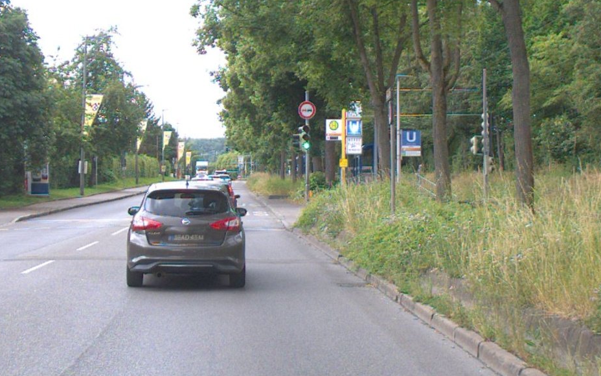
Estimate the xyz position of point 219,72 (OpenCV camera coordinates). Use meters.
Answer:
(-5.24, -7.06, 67.29)

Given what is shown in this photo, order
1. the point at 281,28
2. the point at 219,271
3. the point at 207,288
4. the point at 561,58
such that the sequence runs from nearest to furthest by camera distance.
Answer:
the point at 219,271
the point at 207,288
the point at 281,28
the point at 561,58

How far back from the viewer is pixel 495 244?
1123 cm

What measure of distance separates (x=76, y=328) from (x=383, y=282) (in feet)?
18.7

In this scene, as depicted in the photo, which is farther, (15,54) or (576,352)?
(15,54)

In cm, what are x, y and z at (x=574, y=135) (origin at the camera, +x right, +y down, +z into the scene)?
(1584, -289, 6118)

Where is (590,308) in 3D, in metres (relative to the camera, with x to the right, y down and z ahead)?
(2.34, 0.92, 8.56)

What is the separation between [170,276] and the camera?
14.9m

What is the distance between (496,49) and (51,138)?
3328cm

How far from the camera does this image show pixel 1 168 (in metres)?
58.1

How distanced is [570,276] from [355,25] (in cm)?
2191

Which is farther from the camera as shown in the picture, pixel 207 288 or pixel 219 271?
pixel 207 288

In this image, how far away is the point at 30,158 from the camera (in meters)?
56.7

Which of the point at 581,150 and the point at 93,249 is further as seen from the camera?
the point at 581,150

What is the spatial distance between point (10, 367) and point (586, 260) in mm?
5184

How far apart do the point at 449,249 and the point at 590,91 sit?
42.5 metres

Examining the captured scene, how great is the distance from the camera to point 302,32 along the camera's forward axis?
1197 inches

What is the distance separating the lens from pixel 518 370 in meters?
8.43

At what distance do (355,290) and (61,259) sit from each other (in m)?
7.53

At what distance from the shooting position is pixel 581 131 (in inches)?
2396

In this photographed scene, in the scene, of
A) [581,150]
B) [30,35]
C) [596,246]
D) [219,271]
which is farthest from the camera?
[581,150]

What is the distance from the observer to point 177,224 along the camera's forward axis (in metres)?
14.6

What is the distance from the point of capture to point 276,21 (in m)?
30.5
